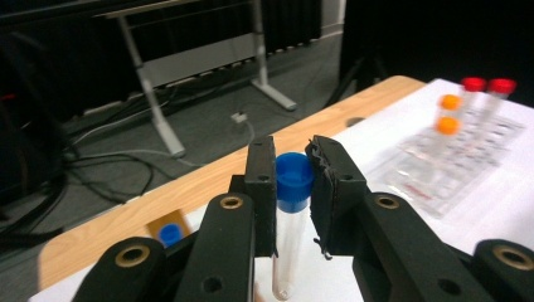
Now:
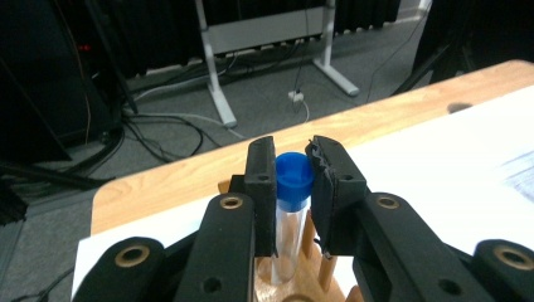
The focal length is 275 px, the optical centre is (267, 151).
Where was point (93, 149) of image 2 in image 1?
[33, 202]
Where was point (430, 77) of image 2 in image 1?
[354, 86]
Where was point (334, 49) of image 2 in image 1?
[269, 68]
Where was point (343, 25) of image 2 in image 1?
[274, 46]
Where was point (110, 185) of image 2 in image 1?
[56, 238]
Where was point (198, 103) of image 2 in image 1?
[144, 137]
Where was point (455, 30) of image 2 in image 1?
[365, 45]
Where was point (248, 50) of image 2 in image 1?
[188, 79]
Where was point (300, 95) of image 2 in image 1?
[243, 115]
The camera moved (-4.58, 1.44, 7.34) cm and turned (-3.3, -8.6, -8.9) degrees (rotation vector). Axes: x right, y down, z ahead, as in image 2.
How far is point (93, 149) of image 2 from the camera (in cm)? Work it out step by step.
In image 1: (33, 202)
Lens distortion: small
Corrected for the turn = (33, 202) rotated by (3.3, 8.6, 8.9) degrees = (94, 152)
Shift in y = 152 - 149 = 3 px, too small to triangulate
Estimated depth ≈ 133.8 cm
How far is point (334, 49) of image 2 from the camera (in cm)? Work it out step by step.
In image 1: (269, 68)
Lens distortion: small
Corrected for the turn = (269, 68) rotated by (3.3, 8.6, 8.9) degrees = (326, 54)
Shift in x = 326 - 334 = -8 px, too small to triangulate
Estimated depth ≈ 208.7 cm
